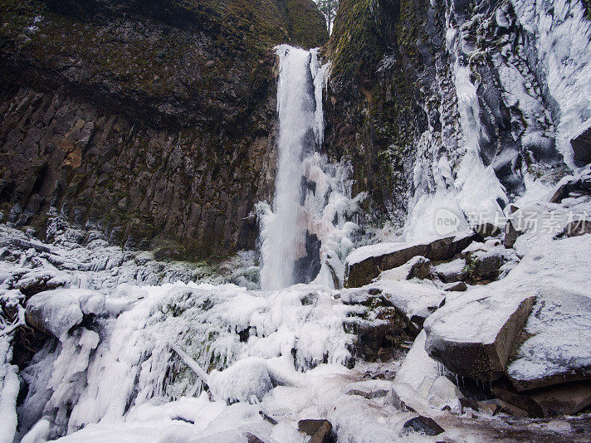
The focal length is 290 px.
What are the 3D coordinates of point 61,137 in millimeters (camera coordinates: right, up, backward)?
(-10990, 3946, -13232)

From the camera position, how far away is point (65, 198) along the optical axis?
12651 mm

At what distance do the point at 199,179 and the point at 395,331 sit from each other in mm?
13001

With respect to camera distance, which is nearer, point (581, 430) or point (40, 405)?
point (581, 430)

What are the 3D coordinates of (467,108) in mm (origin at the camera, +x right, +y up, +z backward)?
(4646, 3065, -7970)

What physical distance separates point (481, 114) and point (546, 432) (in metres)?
7.59

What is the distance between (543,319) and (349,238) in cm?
918

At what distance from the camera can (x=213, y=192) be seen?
15.0 metres

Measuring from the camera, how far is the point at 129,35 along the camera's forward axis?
1423 centimetres

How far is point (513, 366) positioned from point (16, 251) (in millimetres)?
14744

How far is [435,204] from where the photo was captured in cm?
905

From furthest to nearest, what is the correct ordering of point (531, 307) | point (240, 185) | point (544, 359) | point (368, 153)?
1. point (240, 185)
2. point (368, 153)
3. point (531, 307)
4. point (544, 359)

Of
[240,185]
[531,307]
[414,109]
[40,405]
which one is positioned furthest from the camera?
[240,185]

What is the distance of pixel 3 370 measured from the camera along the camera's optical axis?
415cm

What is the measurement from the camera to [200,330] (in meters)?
5.00

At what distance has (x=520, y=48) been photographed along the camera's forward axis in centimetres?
657

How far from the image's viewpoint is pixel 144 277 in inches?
499

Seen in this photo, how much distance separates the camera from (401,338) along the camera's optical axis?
435 cm

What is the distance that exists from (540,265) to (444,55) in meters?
8.19

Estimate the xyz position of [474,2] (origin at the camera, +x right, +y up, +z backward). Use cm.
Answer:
(481, 589, -794)

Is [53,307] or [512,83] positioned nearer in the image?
[53,307]

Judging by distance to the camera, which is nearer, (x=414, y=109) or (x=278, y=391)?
(x=278, y=391)

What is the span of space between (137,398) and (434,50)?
40.7ft
